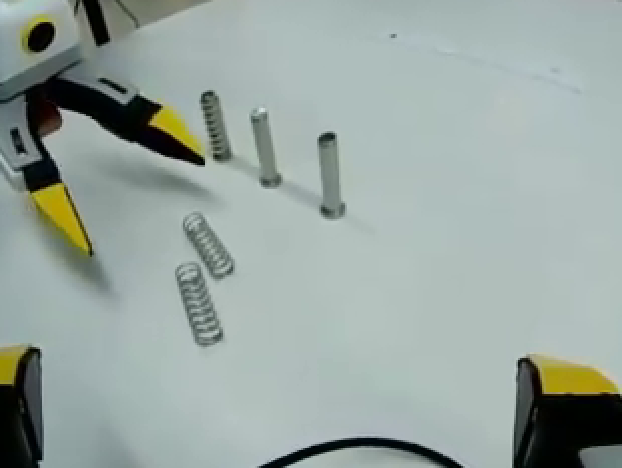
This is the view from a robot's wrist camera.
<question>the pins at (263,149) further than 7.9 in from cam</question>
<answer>yes</answer>
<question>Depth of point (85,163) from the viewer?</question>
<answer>14.0 in</answer>
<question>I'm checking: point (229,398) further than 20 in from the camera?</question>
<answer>no</answer>
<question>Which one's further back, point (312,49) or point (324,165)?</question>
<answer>point (312,49)</answer>
